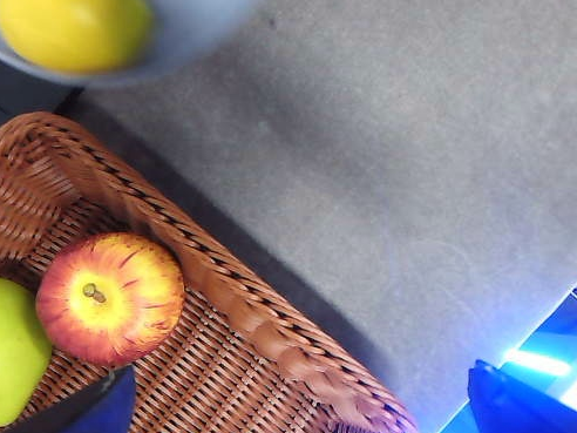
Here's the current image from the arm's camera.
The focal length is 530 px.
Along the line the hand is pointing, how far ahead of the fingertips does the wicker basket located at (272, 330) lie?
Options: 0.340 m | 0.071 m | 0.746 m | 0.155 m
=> 0.155 m
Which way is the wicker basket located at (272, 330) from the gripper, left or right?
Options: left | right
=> left
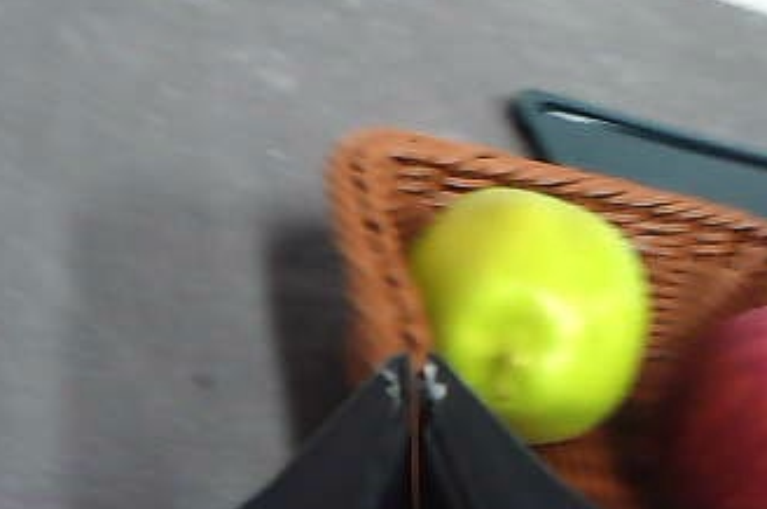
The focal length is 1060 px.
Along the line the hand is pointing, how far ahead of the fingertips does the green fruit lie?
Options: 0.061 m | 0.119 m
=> 0.119 m
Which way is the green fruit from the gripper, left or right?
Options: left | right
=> right
